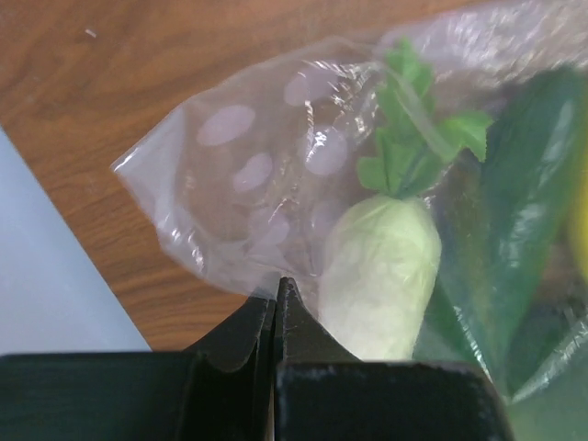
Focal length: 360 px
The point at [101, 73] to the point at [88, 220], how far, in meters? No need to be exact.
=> 0.10 meters
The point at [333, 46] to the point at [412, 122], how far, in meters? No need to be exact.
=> 0.05 meters
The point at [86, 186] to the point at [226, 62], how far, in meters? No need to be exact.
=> 0.13 meters
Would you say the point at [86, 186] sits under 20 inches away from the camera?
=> yes
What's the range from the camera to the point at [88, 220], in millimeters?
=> 247 millimeters
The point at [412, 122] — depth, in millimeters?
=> 165 millimeters
